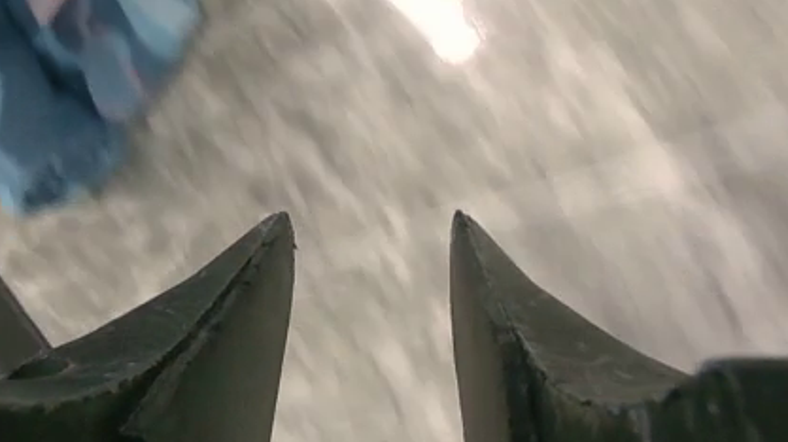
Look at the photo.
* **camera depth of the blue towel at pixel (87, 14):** 32.0 centimetres
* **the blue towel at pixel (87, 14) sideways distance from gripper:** Left: 12.9 centimetres
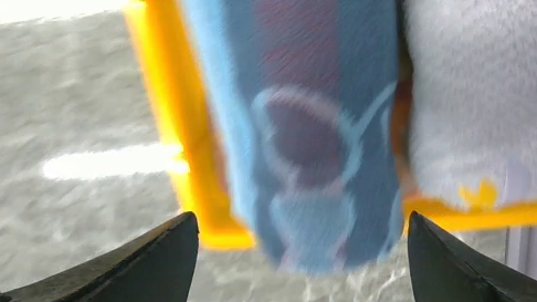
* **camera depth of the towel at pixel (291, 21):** 15.8 centimetres
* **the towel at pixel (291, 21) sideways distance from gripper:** Left: 0.4 centimetres
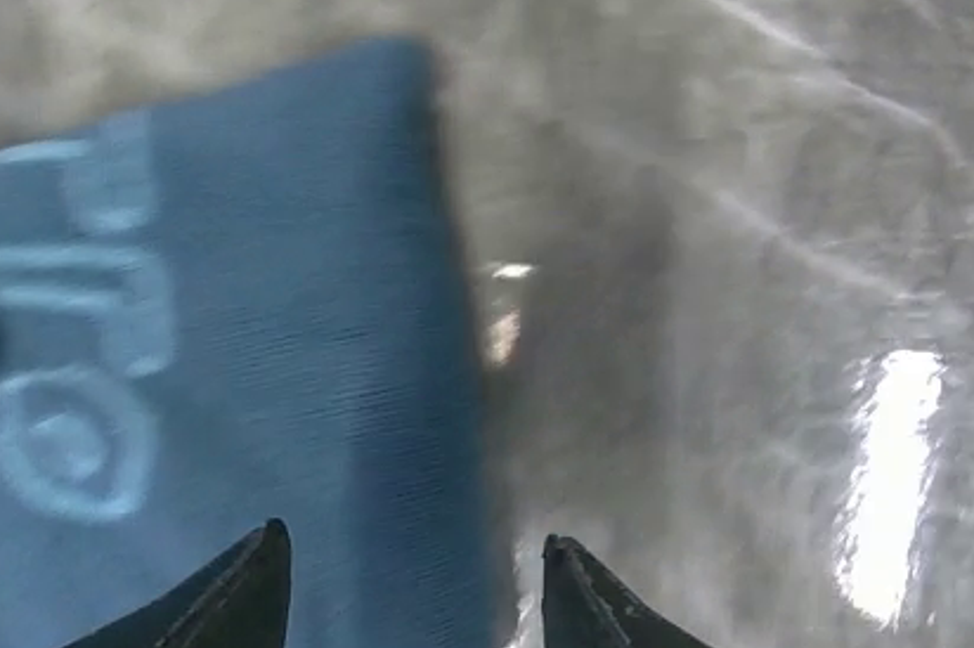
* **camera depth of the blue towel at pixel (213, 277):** 18.8 centimetres
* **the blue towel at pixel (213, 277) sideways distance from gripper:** Left: 4.3 centimetres
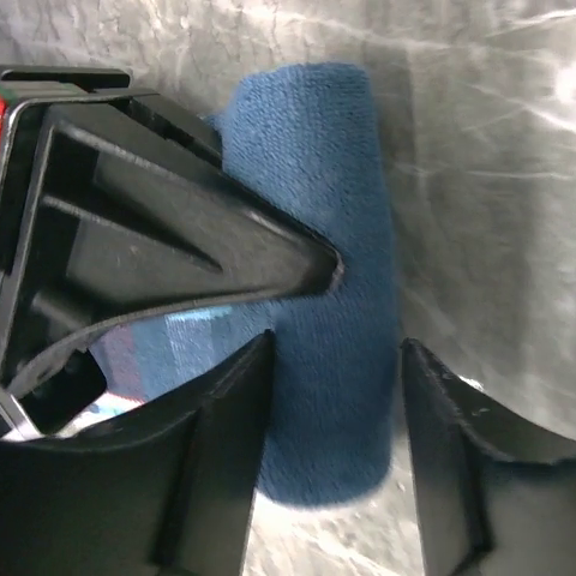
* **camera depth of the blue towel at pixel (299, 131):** 12.2 centimetres
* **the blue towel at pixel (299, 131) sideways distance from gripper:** Left: 1.0 centimetres
